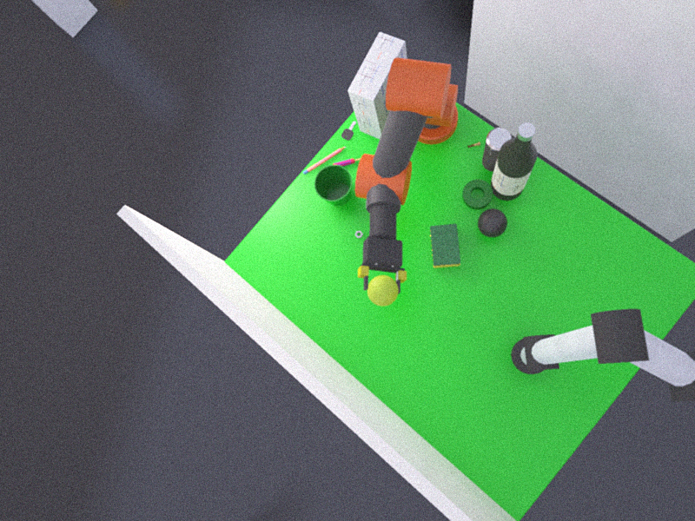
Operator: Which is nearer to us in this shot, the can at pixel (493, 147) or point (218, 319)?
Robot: The can at pixel (493, 147)
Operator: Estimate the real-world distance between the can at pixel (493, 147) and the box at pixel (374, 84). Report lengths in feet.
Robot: 1.0 ft
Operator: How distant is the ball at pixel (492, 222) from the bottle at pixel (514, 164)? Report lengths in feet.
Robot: 0.5 ft
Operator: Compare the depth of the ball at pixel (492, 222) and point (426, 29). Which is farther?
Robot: Point (426, 29)
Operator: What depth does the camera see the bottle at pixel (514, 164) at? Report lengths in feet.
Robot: 3.6 ft
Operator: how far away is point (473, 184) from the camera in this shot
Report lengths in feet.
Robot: 4.3 ft
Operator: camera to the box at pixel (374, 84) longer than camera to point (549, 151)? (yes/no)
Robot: No
